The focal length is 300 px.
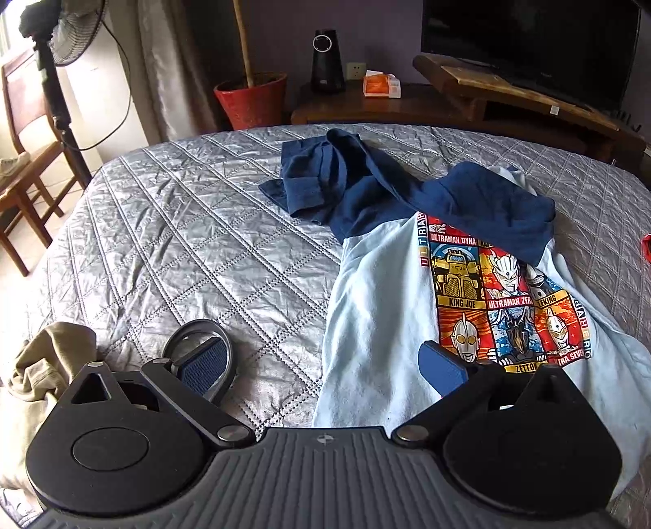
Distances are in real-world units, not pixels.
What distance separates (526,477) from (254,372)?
0.722 feet

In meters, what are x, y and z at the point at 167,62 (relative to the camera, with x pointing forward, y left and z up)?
(0.751, 0.535, 0.724)

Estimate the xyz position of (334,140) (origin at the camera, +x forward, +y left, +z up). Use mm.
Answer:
(372, -13, 175)

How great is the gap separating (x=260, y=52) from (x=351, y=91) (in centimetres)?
44.4

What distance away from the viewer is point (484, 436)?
5.4 centimetres

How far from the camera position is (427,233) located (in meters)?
0.281

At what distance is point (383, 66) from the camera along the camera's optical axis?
1.085 metres

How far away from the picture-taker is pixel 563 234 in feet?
1.042

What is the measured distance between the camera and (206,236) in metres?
0.337

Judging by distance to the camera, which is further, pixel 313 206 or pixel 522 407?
pixel 313 206

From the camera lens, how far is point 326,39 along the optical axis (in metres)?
0.834

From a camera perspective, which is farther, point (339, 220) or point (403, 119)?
point (403, 119)

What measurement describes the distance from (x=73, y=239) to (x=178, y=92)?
2.496 ft

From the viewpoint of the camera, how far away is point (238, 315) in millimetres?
268

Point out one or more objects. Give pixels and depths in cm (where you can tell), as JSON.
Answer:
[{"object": "beige garment", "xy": [39, 383]}, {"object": "light blue T-shirt", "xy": [379, 293], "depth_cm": 26.0}, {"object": "grey quilted bed", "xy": [171, 228], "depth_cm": 35.2}]

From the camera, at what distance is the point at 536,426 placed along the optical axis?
53mm

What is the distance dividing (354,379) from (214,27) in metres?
1.359
